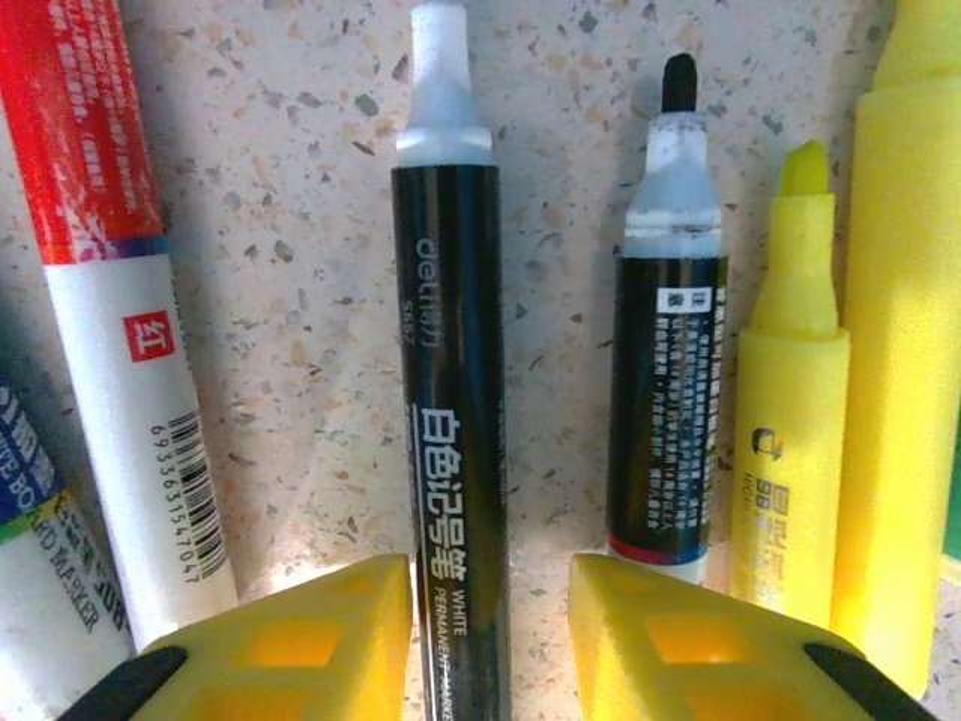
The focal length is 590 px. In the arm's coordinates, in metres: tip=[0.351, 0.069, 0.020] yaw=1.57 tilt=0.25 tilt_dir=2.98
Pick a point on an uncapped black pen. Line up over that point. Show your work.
Uncapped black pen: at (451, 374)
Spot straight below the gripper: (491, 584)
Error right in the image ≈ -0.006 m
Error up in the image ≈ 0.036 m
Image right, in the arm's axes = (cos(yaw), sin(yaw)) = (cos(1.57), sin(1.57)) = (0.001, 1.000)
Image up, in the arm's axes = (-sin(yaw), cos(yaw)) = (-1.000, 0.001)
Move = error right * image right + error up * image up = -0.006 * (0.001, 1.000) + 0.036 * (-1.000, 0.001) = (-0.036, -0.006) m
Target = tip + move = (0.351, 0.069) + (-0.036, -0.006) = (0.315, 0.063) m
Length of the move = sqrt((-0.036)^2 + (-0.006)^2) = 0.036 m
Lined up already (within 0.02 m)? 0.036 >= 0.02, so no
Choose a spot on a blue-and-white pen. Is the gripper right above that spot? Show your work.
Blue-and-white pen: at (27, 526)
Spot straight below the gripper: (491, 584)
Error right in the image ≈ -0.068 m
Error up in the image ≈ 0.014 m
Image right, in the arm's axes = (cos(yaw), sin(yaw)) = (cos(1.57), sin(1.57)) = (0.001, 1.000)
Image up, in the arm's axes = (-sin(yaw), cos(yaw)) = (-1.000, 0.001)
Move = error right * image right + error up * image up = -0.068 * (0.001, 1.000) + 0.014 * (-1.000, 0.001) = (-0.014, -0.068) m
Target = tip + move = (0.351, 0.069) + (-0.014, -0.068) = (0.337, 0.001) m
Length of the move = sqrt((-0.014)^2 + (-0.068)^2) = 0.069 m
Lined up (within 0.02 m)? 0.069 >= 0.02, so no
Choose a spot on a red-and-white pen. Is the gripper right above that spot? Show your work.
Red-and-white pen: at (113, 346)
Spot straight below the gripper: (491, 584)
Error right in the image ≈ -0.050 m
Error up in the image ≈ 0.041 m
Image right, in the arm's axes = (cos(yaw), sin(yaw)) = (cos(1.57), sin(1.57)) = (0.001, 1.000)
Image up, in the arm's axes = (-sin(yaw), cos(yaw)) = (-1.000, 0.001)
Move = error right * image right + error up * image up = -0.050 * (0.001, 1.000) + 0.041 * (-1.000, 0.001) = (-0.041, -0.050) m
Target = tip + move = (0.351, 0.069) + (-0.041, -0.050) = (0.310, 0.019) m
Length of the move = sqrt((-0.041)^2 + (-0.050)^2) = 0.065 m
Lined up (within 0.02 m)? 0.065 >= 0.02, so no
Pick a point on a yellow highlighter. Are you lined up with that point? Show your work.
Yellow highlighter: at (790, 452)
Spot straight below the gripper: (491, 584)
Error right in the image ≈ 0.043 m
Error up in the image ≈ 0.023 m
Image right, in the arm's axes = (cos(yaw), sin(yaw)) = (cos(1.57), sin(1.57)) = (0.001, 1.000)
Image up, in the arm's axes = (-sin(yaw), cos(yaw)) = (-1.000, 0.001)
Move = error right * image right + error up * image up = 0.043 * (0.001, 1.000) + 0.023 * (-1.000, 0.001) = (-0.023, 0.043) m
Target = tip + move = (0.351, 0.069) + (-0.023, 0.043) = (0.328, 0.112) m
Length of the move = sqrt((-0.023)^2 + 0.043^2) = 0.049 m
Lined up (within 0.02 m)? 0.049 >= 0.02, so no
